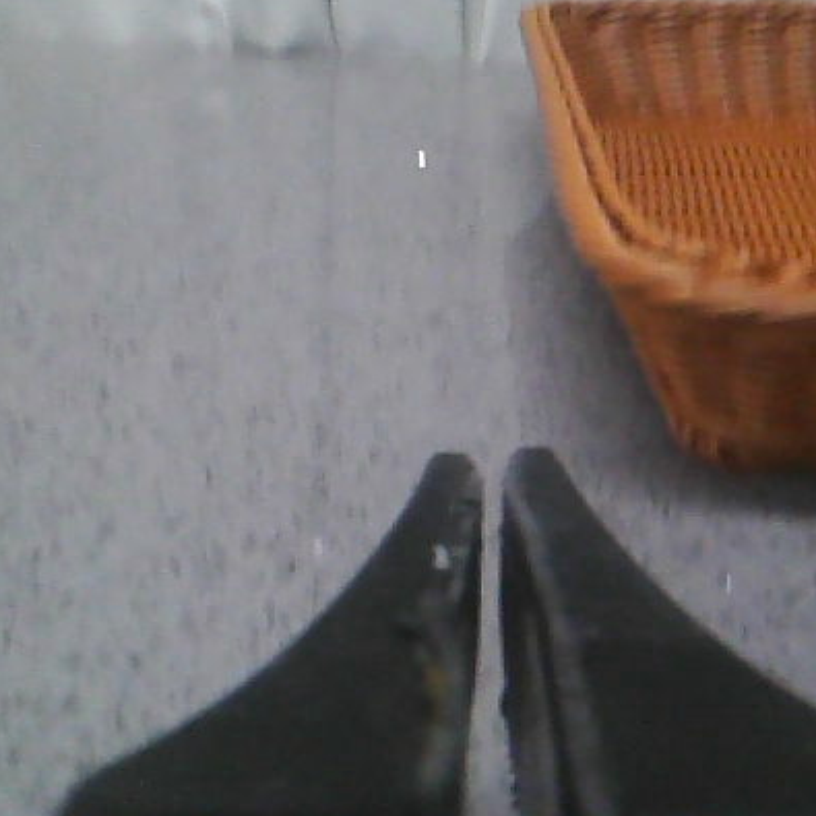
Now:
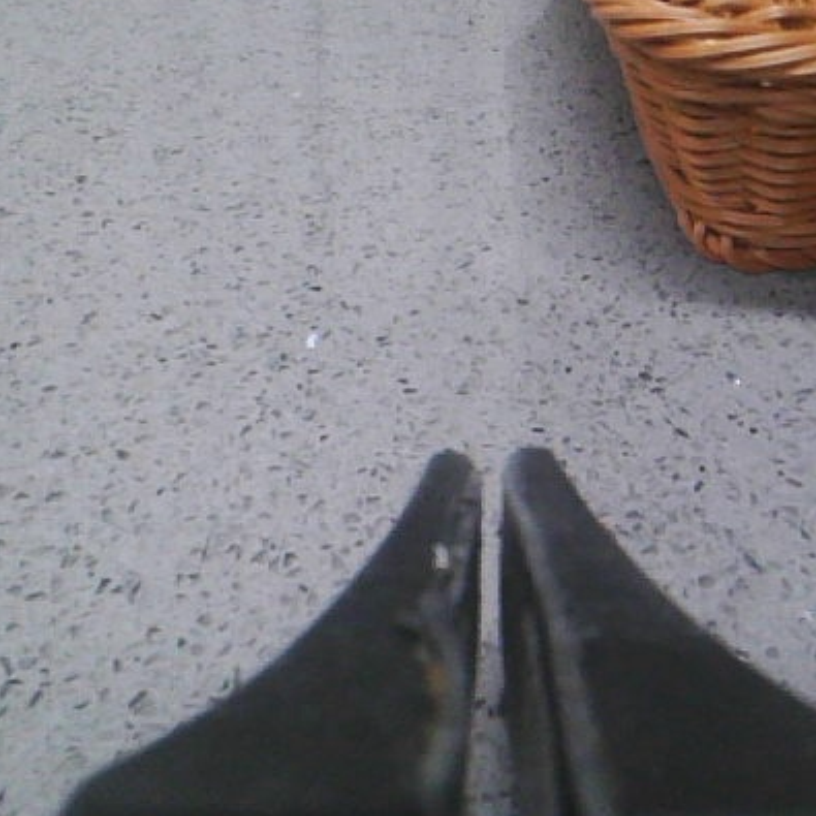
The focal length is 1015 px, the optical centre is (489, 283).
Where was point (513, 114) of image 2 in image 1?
[511, 320]
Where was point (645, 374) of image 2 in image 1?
hidden
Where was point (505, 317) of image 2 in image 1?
hidden
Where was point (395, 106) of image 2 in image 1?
[401, 315]
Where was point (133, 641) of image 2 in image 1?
out of view
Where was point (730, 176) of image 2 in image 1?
[713, 391]
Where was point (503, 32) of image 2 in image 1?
[500, 241]
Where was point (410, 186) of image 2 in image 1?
[414, 393]
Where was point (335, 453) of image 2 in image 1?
hidden
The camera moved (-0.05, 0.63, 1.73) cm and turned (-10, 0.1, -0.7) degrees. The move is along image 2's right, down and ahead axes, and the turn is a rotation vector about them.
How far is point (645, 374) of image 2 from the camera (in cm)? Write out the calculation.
Match in image 1: hidden, so can't triangulate
Depth ≈ 20.7 cm
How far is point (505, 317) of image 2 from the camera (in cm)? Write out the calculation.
Match in image 1: hidden, so can't triangulate
Depth ≈ 22.0 cm
